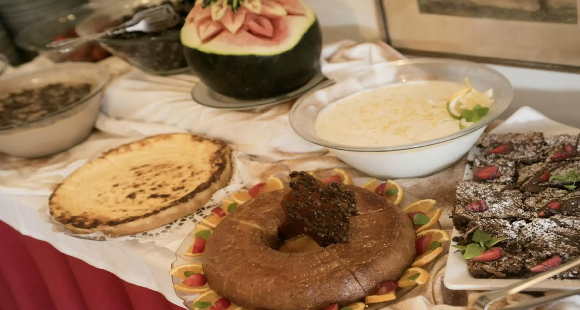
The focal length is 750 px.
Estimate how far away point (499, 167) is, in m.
0.88
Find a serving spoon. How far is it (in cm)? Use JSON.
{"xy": [132, 25], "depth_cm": 128.5}
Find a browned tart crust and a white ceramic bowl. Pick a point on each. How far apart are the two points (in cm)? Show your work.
Browned tart crust: pixel (141, 184), depth ≈ 108.2 cm
White ceramic bowl: pixel (406, 152), depth ≈ 91.4 cm
Offset across the image ≈ 36.1 cm
Depth offset = 108.2 − 91.4 = 16.8 cm
Distance = √(offset across the image² + depth offset²) = √(36.1² + 16.8²) = 39.8 cm
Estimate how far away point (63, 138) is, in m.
1.24
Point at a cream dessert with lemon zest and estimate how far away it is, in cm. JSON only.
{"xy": [402, 114], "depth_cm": 100.5}
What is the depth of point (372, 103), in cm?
105.5
